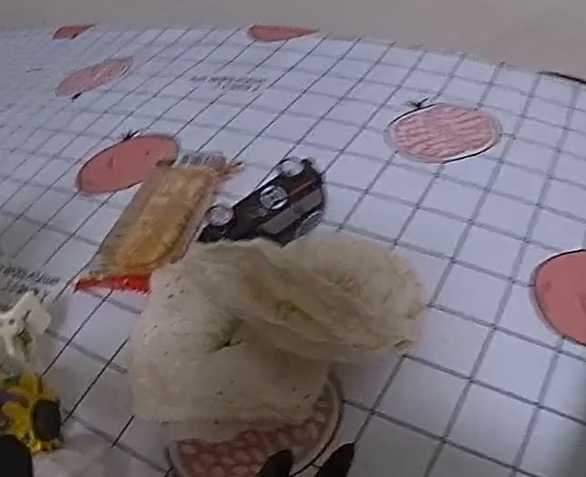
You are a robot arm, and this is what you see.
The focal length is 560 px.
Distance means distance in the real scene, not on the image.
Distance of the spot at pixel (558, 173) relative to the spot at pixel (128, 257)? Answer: 23.3 centimeters.
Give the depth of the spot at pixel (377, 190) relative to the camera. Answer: 29.9 centimeters.
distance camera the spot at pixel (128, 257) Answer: 25.6 centimeters.
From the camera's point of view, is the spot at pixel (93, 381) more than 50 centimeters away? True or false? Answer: False.
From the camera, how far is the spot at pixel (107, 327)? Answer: 25.6 centimeters.
